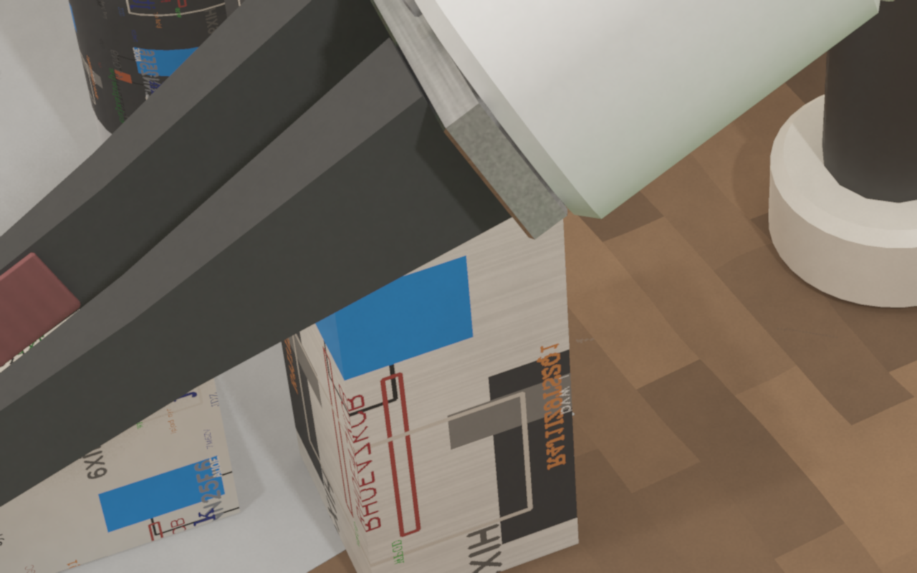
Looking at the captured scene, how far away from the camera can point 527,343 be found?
0.696m

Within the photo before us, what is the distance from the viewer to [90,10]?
0.807 meters

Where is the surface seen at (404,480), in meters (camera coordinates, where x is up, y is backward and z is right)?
(-0.054, -0.714, -0.015)

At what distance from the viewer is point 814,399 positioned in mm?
801

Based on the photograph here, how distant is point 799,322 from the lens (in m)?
0.824

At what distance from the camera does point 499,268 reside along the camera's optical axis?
672mm

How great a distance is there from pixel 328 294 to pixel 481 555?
0.430 meters

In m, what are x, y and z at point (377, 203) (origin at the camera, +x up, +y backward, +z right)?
(0.010, -0.323, -0.010)

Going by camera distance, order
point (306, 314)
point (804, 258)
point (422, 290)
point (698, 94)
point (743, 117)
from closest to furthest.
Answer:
point (698, 94)
point (306, 314)
point (422, 290)
point (804, 258)
point (743, 117)

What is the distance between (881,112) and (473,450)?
0.175 m

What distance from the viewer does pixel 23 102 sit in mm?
924

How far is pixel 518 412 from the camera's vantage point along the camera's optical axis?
2.342ft

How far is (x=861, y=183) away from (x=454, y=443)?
0.588ft

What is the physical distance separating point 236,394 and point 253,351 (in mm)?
488

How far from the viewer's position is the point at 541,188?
31.3 centimetres

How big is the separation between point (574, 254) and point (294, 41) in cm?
49.4

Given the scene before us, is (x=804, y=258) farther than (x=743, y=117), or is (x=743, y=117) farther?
(x=743, y=117)

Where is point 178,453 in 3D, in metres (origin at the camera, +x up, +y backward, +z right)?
(-0.049, -0.755, -0.083)

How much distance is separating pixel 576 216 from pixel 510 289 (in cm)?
19.0

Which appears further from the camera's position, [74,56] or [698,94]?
[74,56]

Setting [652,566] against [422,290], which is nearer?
[422,290]

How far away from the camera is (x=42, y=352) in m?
0.339

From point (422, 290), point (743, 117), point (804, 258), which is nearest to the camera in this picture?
point (422, 290)
